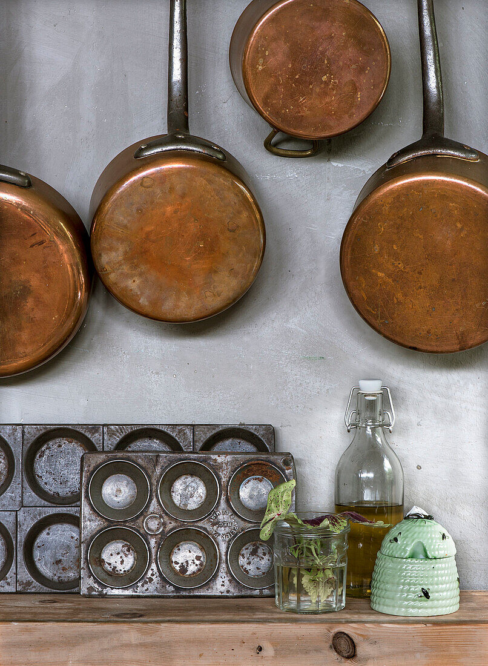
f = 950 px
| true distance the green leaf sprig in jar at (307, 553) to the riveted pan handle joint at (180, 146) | 511 millimetres |
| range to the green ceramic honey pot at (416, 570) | 1078 millimetres |
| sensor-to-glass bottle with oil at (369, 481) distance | 1171 millimetres |
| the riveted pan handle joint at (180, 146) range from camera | 1166 millimetres |
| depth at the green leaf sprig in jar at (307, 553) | 1083 millimetres |
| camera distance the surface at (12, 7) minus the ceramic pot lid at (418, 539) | 177 millimetres |
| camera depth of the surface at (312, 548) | 1078 millimetres |
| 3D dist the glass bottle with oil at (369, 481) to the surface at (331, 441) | 86 millimetres |
